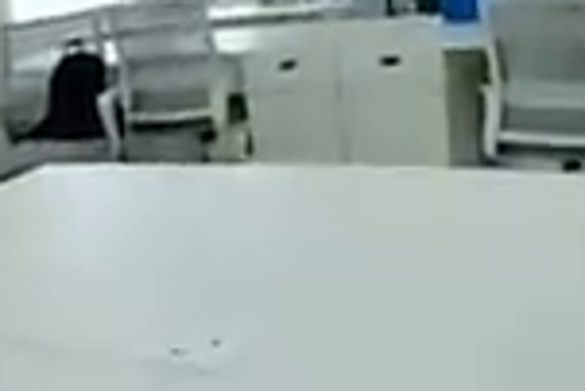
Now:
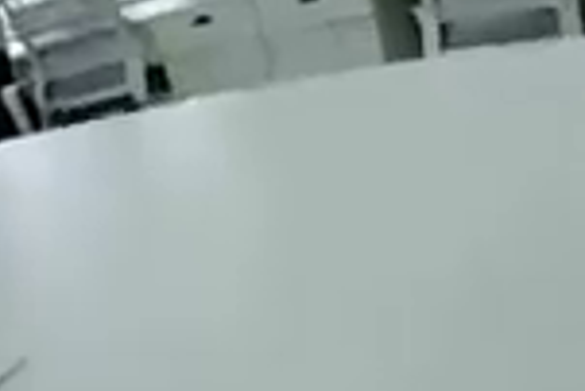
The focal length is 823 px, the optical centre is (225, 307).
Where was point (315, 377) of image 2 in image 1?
[456, 380]
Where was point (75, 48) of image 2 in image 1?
[166, 66]
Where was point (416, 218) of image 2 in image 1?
[506, 298]
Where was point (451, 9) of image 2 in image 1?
[515, 94]
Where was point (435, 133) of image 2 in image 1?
[517, 239]
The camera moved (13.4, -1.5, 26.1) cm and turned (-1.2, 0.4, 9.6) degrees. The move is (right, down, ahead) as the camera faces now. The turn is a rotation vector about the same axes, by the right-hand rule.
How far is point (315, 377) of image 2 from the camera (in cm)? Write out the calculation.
Same point in image 1: (456, 380)
Lens distortion: too large to triangulate
Estimated depth ≈ 32.2 cm
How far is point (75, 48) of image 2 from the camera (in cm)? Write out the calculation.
Same point in image 1: (166, 66)
Lens distortion: too large to triangulate
Estimated depth ≈ 287.6 cm
